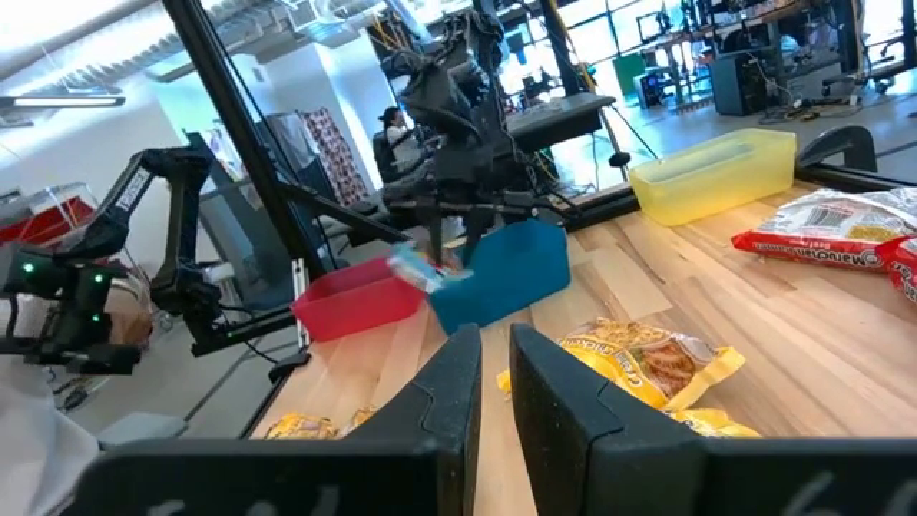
Left or right of the gripper: the blue tray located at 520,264?
Right
Aligning with the yellow packet located at 656,363. Lateral correction? Vertical correction? No need to be exact. Say it as you would aloud.
Right by one hundred twenty-seven millimetres / down by one hundred twenty-one millimetres
Along the approach vector, what's the offset from the TCP to the yellow packet located at 656,363? No need to be exact. Say it as you would aloud.
One hundred seventy-eight millimetres
